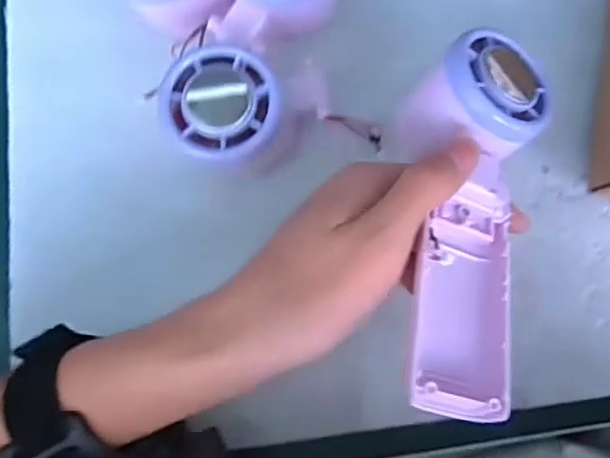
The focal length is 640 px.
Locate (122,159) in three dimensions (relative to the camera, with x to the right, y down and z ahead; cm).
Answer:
(-10.3, -4.3, 41.1)

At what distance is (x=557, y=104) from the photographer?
32.9 centimetres

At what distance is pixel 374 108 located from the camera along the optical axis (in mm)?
341

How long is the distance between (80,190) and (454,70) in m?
0.237

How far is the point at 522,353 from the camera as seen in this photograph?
322mm

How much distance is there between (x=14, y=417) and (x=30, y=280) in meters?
0.124

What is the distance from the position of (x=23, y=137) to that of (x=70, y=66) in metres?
0.049

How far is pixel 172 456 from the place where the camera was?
301 mm

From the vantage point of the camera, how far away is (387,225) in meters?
0.238

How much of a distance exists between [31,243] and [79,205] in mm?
35

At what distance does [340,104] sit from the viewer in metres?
0.338

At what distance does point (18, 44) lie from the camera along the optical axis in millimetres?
377

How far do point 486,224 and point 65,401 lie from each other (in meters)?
0.175

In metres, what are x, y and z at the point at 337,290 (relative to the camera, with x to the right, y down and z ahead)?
(0.014, 0.022, 0.238)

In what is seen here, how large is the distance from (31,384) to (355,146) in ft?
0.581

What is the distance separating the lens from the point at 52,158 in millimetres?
389

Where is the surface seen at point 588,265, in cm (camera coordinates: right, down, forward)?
(15.3, 2.0, 32.3)

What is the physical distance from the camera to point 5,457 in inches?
10.27
